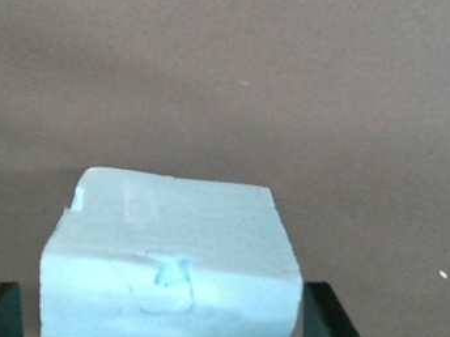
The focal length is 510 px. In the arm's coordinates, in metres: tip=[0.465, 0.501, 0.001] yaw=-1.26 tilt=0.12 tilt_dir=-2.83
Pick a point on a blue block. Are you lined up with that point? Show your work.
Blue block: pixel (170, 310)
Where the gripper would land: (151, 307)
Gap right in the picture ≈ 0.007 m
Gap up in the picture ≈ 0.025 m
Picture right, in the arm's axes = (cos(yaw), sin(yaw)) = (cos(-1.26), sin(-1.26)) = (0.306, -0.952)
Picture up, in the arm's axes = (-sin(yaw), cos(yaw)) = (0.952, 0.306)
Move = gap right × picture right + gap up × picture up = 0.007 × (0.306, -0.952) + 0.025 × (0.952, 0.306) = (0.026, 0.001) m
New position = tip + move = (0.465, 0.501) + (0.026, 0.001) = (0.491, 0.502) m
Distance to move = √(0.026² + 0.001²) = 0.026 m
Lined up (within 0.02 m)? 0.026 ≥ 0.02, so no
